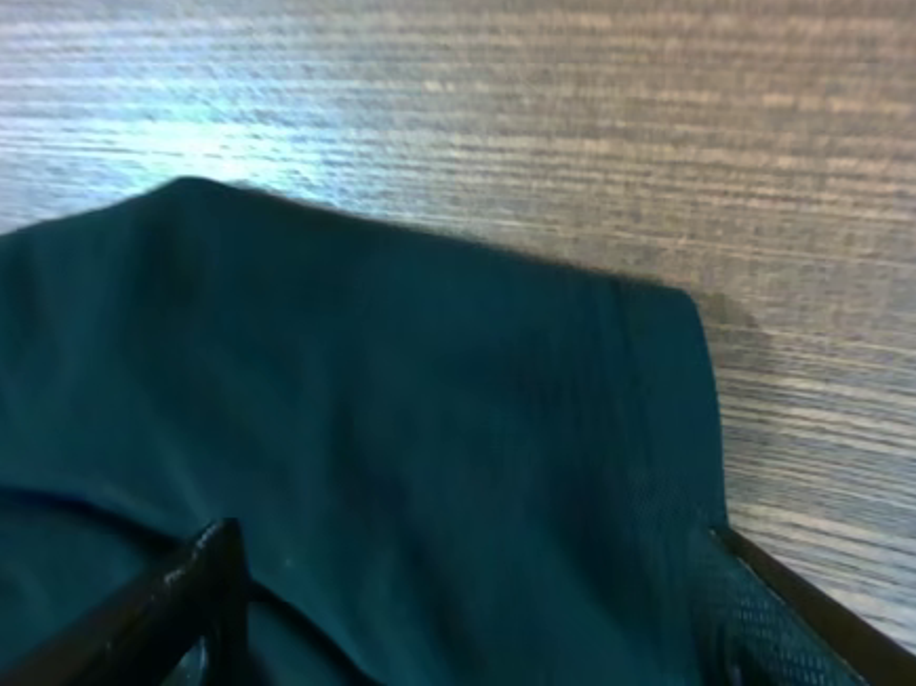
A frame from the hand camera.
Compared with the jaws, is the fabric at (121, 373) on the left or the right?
Left.
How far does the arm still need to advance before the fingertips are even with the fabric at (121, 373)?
72 millimetres.
